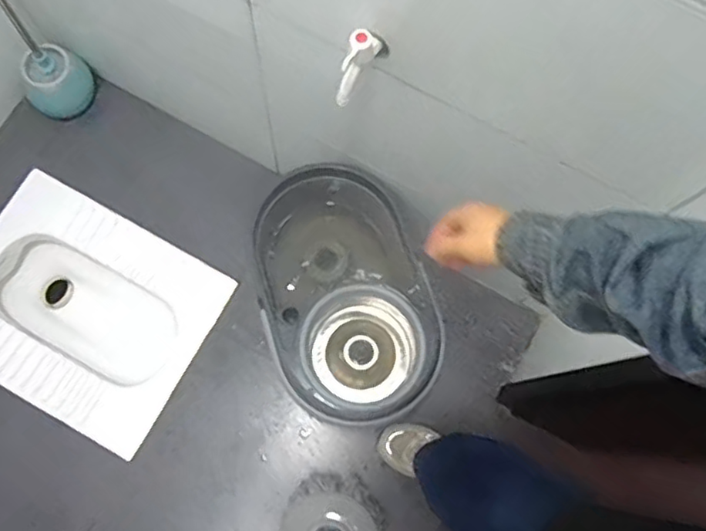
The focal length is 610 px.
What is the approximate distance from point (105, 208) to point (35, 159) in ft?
0.75

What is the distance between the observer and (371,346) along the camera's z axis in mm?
1095

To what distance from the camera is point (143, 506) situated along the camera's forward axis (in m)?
1.22

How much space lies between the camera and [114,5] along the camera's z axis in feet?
4.29

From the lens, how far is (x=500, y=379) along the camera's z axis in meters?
1.38

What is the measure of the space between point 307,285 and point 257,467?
38.6 centimetres

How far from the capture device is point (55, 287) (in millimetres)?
1563

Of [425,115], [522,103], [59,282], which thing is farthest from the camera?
[59,282]

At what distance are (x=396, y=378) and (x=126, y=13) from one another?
37.69 inches

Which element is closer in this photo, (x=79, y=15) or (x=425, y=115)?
(x=425, y=115)

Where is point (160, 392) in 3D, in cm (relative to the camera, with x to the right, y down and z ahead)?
(-41.1, 27.1, 129.2)

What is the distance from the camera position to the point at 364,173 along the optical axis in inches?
44.01

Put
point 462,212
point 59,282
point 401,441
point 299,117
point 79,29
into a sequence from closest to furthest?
point 462,212 < point 299,117 < point 401,441 < point 79,29 < point 59,282

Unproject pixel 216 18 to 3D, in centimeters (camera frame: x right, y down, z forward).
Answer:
(-27.9, -50.4, 126.7)

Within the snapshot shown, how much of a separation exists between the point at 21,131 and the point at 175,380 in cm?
69.7

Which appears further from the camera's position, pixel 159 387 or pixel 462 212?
pixel 159 387

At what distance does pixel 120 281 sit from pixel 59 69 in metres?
0.48

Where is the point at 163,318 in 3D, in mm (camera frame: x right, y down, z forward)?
(-422, 117, 1348)

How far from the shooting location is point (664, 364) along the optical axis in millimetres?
406

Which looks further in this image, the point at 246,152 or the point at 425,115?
the point at 246,152

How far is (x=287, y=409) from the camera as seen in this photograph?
1275mm

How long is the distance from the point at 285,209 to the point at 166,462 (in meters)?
0.58

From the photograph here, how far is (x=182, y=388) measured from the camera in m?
1.27
